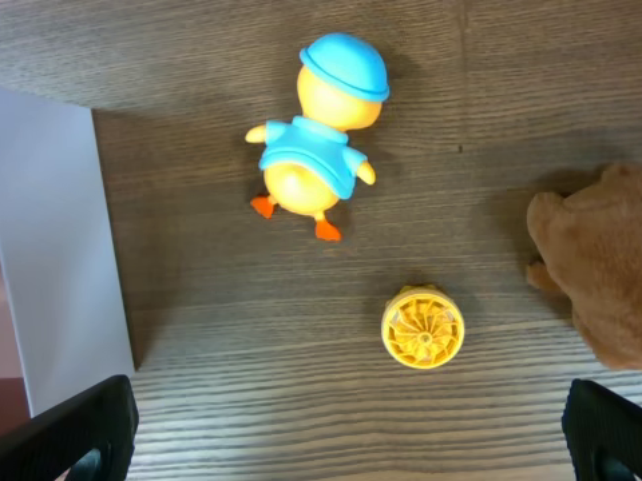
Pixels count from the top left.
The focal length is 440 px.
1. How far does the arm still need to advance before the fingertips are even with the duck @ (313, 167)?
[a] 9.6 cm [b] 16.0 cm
b
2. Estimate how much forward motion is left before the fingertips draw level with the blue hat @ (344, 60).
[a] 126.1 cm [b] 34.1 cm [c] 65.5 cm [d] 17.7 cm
d
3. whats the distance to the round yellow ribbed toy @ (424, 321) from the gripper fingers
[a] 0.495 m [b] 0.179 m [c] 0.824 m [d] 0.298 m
b
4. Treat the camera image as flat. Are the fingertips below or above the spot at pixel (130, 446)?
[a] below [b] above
b
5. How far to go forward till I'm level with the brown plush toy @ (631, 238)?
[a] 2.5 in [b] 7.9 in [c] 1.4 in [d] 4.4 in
d
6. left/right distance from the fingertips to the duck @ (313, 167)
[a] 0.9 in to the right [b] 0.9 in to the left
b
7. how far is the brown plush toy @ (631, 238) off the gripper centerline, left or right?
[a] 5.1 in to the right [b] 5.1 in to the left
a
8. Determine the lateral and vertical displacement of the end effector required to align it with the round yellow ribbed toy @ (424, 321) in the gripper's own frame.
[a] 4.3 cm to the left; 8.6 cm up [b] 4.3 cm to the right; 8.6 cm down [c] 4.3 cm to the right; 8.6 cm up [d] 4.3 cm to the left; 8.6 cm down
b
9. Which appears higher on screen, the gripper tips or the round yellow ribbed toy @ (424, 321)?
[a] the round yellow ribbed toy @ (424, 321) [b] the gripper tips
a
